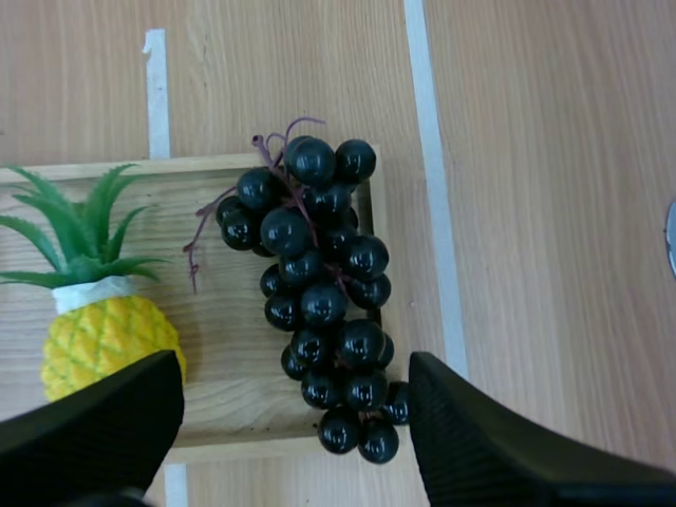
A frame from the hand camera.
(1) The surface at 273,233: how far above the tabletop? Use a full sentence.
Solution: Measured up from the tabletop, the surface at 273,233 is at 68 millimetres.
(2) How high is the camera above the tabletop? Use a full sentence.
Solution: The camera is 241 millimetres above the tabletop.
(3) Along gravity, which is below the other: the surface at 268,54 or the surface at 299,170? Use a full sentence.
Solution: The one that's lower is the surface at 268,54.
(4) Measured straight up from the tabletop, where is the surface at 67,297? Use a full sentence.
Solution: Measured up from the tabletop, the surface at 67,297 is at 57 millimetres.
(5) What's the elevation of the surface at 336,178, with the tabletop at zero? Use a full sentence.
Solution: The surface at 336,178 is 53 millimetres above the tabletop.
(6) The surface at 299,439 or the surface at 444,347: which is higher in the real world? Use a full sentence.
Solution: Of the surface at 299,439 and the surface at 444,347, the surface at 299,439 is higher.
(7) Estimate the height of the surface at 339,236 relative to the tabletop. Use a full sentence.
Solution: The surface at 339,236 is 44 millimetres above the tabletop.
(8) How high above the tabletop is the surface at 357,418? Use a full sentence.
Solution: Relative to the tabletop, the height of the surface at 357,418 is 43 millimetres.
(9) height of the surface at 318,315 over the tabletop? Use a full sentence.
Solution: The surface at 318,315 is 59 millimetres above the tabletop.
